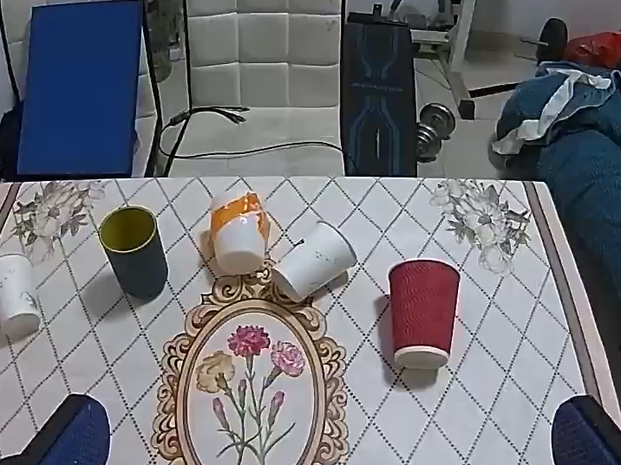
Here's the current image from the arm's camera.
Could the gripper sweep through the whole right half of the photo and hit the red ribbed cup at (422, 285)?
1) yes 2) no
1

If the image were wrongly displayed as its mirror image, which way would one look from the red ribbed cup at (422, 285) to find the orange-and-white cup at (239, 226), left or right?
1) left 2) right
2

